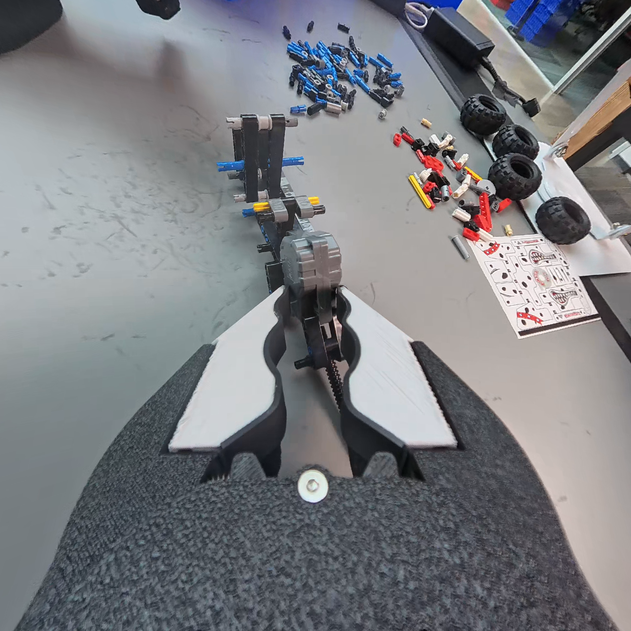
Input: please estimate depth for the spot at pixel [545, 467]
[meters] Number only.
Output: 0.189
Input: please estimate depth for the spot at pixel [582, 23]
[meters] Number only.
Output: 3.603
Input: please estimate depth for the spot at pixel [147, 265]
[meters] Number only.
Output: 0.158
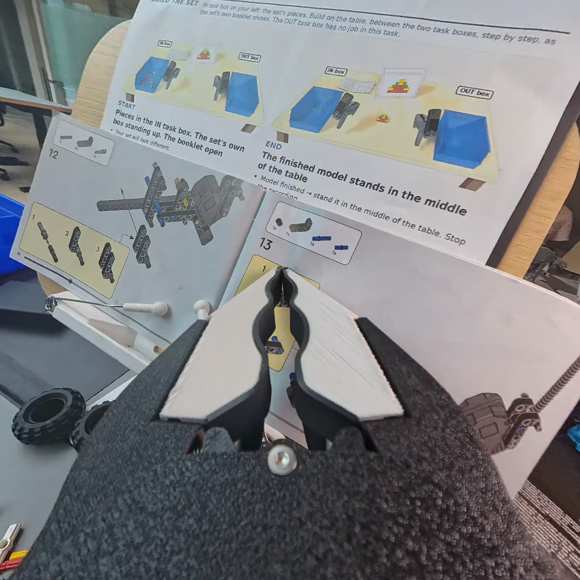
Input: please estimate depth for the spot at pixel [465, 303]
[meters] Number only.
Output: 0.125
Input: please estimate depth for the spot at pixel [194, 61]
[meters] Number only.
Output: 0.179
Input: please estimate depth for the spot at pixel [129, 371]
[meters] Number only.
Output: 0.339
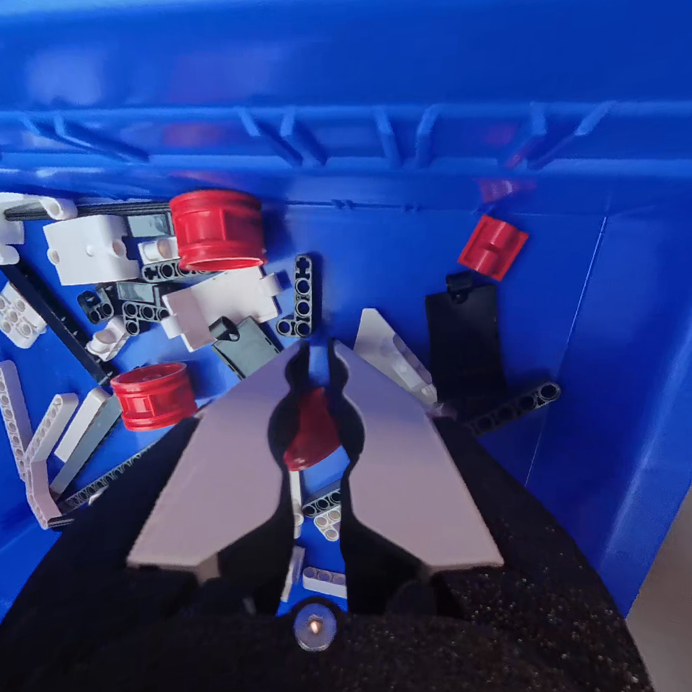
Input: please estimate depth for the spot at pixel [397, 457]
[meters] Number only.
Output: 0.083
Input: please estimate depth for the spot at pixel [178, 180]
[meters] Number only.
Output: 0.114
Input: please estimate depth for the spot at pixel [686, 447]
[meters] Number only.
Output: 0.095
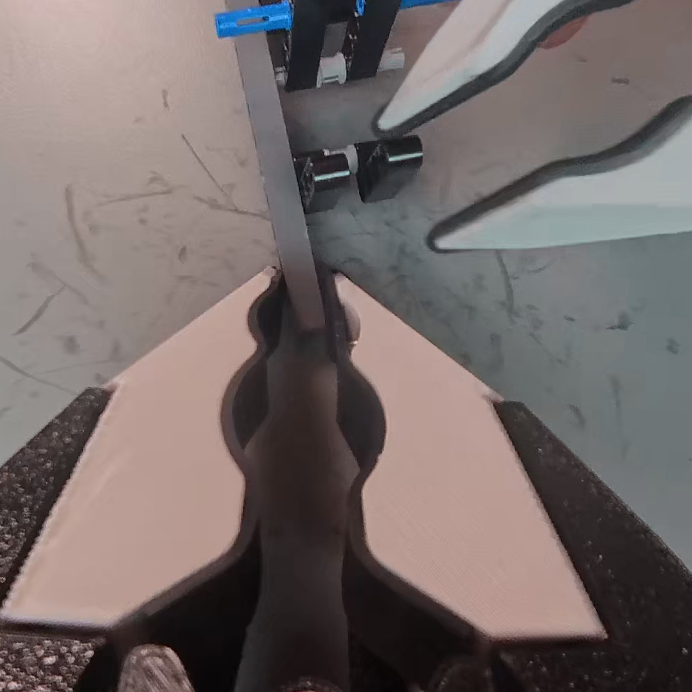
Input: please estimate depth for the spot at pixel [231, 389]
[meters] Number only.
Output: 0.096
Input: please estimate depth for the spot at pixel [155, 416]
[meters] Number only.
Output: 0.089
Input: please estimate depth for the spot at pixel [300, 1]
[meters] Number only.
Output: 0.120
